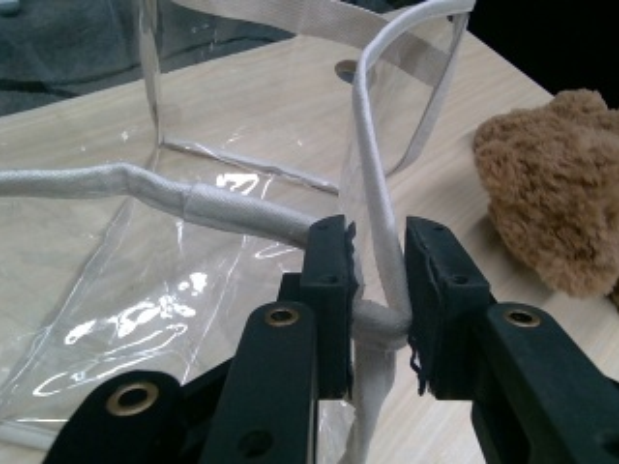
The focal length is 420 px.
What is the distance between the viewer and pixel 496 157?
335mm

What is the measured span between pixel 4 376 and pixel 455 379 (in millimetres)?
282

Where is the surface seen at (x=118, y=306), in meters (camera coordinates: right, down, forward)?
(-0.129, 0.051, 0.296)

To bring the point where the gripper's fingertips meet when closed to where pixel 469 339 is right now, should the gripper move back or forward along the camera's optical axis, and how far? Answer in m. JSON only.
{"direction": "back", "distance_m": 0.037}

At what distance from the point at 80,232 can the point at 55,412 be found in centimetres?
12.5

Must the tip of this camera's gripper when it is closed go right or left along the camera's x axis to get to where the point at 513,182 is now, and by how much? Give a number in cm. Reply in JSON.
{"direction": "right", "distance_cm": 14.9}

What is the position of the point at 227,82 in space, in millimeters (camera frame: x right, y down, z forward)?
(-85, -157, 446)

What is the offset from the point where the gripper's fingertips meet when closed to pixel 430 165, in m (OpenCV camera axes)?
(0.110, -0.078, 0.325)

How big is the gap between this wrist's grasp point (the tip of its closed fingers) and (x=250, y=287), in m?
0.22

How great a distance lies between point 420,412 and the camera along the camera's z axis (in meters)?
0.29

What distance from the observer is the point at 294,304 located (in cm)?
7.5

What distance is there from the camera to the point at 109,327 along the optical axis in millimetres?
286

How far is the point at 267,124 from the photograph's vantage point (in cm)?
42.3

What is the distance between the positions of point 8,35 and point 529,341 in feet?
5.49

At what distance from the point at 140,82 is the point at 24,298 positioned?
0.759 feet

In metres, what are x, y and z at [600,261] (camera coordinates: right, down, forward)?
(0.218, 0.022, 0.298)

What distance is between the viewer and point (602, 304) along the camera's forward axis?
1.243ft

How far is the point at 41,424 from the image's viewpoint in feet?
0.82

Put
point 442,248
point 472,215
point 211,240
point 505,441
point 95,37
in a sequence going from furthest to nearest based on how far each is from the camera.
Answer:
point 95,37 > point 472,215 > point 211,240 > point 442,248 > point 505,441

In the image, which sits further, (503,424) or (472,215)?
(472,215)

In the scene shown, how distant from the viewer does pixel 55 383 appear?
26.3 cm

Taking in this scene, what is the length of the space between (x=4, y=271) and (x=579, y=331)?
45.3cm

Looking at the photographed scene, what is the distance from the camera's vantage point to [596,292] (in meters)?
0.31

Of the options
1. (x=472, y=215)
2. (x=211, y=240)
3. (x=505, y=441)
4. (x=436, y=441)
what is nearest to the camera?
(x=505, y=441)

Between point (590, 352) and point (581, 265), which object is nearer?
point (581, 265)

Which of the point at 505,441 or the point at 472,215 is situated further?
the point at 472,215

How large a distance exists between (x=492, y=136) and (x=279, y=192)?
0.616ft
